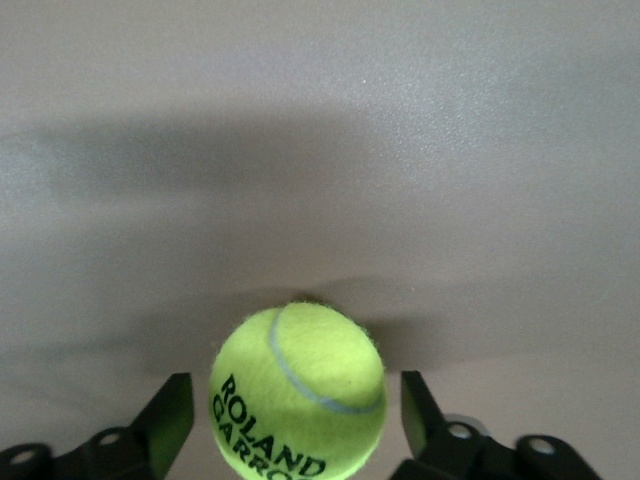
> Roughly how far is the spot at x=131, y=79 from the spot at x=265, y=299 in the actual scene in centimetres? Number only.
10.2
> So how far is the spot at x=599, y=71 from the spot at x=547, y=230 in centimetres? Number only.
6.4
> How far from the camera would you say the spot at x=547, y=230 is in centimetres? Number only.
16.3
> I want to know how far the spot at x=392, y=308 is from the camera. Measure in centimetres. Number only.
17.2
> Give me the depth of the spot at x=131, y=79. Measure in centimetres. Number only.
14.7
> Can you tell how far the spot at x=265, y=299 is from the camera in centimetres? Number only.
17.0
> How far back from the lens is the spot at x=264, y=257 in centimetres? Number only.
16.5
